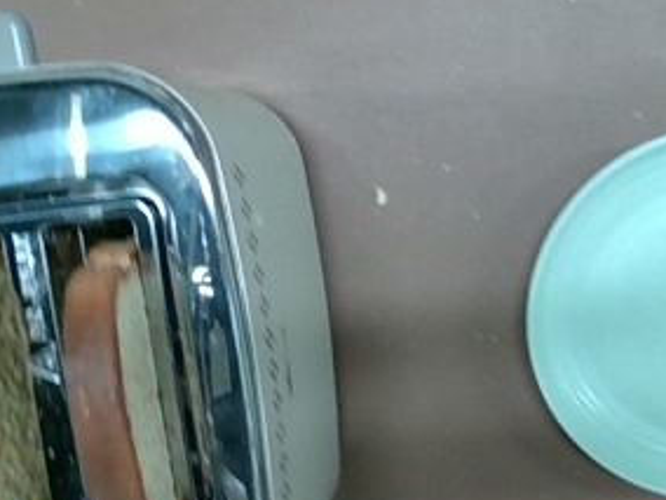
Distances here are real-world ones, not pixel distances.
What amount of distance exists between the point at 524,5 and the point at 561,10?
2.0cm

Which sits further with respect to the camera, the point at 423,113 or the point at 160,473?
the point at 423,113

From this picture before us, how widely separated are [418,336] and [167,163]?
0.732 feet

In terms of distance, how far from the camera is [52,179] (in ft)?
1.115

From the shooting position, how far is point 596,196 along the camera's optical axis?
468mm

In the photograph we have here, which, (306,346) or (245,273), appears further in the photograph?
(306,346)

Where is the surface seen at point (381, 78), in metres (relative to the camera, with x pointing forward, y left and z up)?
(0.502, -0.027, 0.092)

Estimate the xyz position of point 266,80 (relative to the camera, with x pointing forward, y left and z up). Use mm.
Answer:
(512, 36, 92)

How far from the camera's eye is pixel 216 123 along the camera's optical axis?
0.367 meters

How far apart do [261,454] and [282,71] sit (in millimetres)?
237

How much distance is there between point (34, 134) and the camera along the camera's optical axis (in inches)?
13.37

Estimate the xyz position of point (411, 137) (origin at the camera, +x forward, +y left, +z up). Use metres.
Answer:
(0.502, -0.044, 0.061)

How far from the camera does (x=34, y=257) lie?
1.138 ft

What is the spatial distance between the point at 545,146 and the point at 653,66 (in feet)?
0.228

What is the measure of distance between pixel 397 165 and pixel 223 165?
0.564ft

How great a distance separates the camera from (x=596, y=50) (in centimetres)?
48.2

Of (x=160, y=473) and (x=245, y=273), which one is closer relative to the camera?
(x=160, y=473)

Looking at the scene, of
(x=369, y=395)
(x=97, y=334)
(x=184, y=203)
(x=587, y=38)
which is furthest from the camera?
(x=369, y=395)

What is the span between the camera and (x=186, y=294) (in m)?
0.339

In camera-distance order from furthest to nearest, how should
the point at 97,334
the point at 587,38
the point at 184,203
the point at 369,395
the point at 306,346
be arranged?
1. the point at 369,395
2. the point at 587,38
3. the point at 306,346
4. the point at 184,203
5. the point at 97,334

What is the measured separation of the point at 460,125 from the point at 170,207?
0.695 ft

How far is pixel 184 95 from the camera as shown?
0.350 meters

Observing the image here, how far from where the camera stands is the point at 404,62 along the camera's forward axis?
49.9cm
